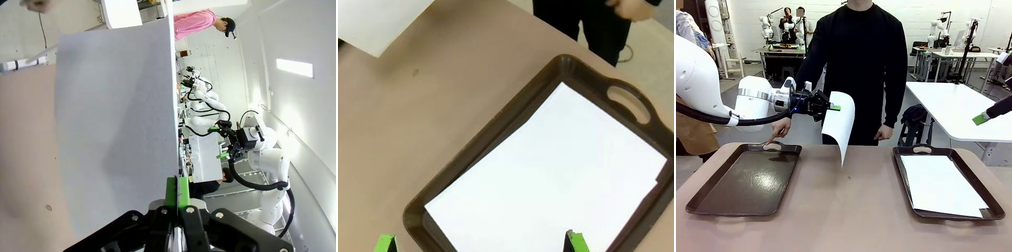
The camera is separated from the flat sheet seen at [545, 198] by 0.444 meters.
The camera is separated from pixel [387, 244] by 0.115 meters.
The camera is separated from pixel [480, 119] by 0.511 meters.
